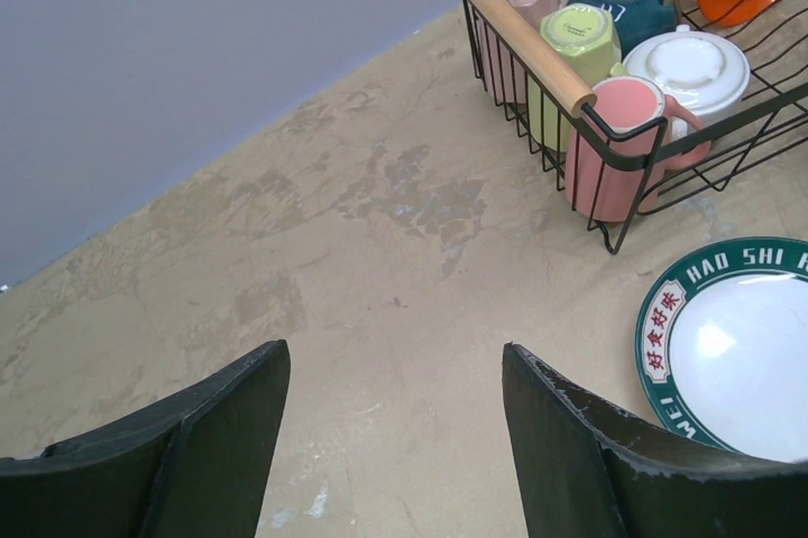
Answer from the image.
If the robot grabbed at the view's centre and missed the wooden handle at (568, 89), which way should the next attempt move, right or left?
right
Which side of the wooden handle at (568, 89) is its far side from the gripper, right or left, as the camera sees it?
right
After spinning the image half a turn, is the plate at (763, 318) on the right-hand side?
no
